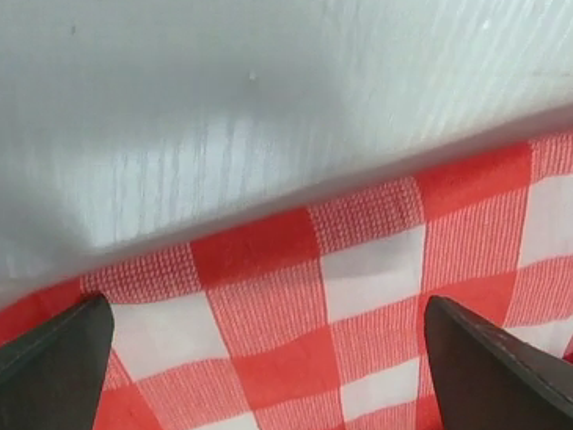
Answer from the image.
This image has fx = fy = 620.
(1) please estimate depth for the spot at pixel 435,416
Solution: 232mm.
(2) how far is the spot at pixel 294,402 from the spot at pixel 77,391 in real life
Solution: 89mm.
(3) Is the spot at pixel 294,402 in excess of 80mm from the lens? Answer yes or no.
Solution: Yes.
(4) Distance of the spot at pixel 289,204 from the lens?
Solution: 146mm.
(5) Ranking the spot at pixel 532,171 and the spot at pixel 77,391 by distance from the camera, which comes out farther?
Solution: The spot at pixel 532,171.
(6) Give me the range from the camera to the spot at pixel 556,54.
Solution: 140mm.
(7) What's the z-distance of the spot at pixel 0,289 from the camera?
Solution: 138mm.
